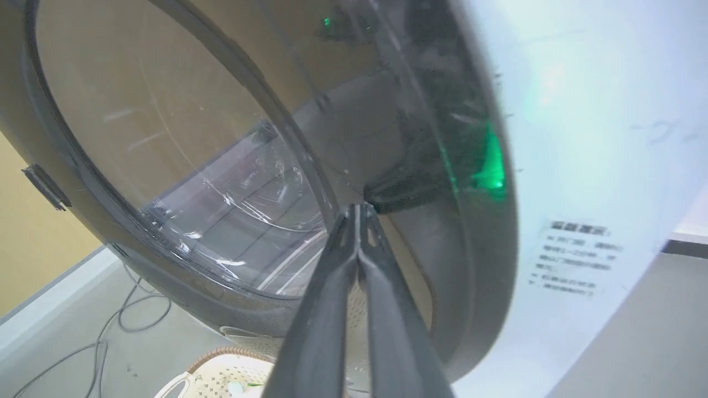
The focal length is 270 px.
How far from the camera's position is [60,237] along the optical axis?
0.773 m

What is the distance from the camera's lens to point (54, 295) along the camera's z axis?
80.0 centimetres
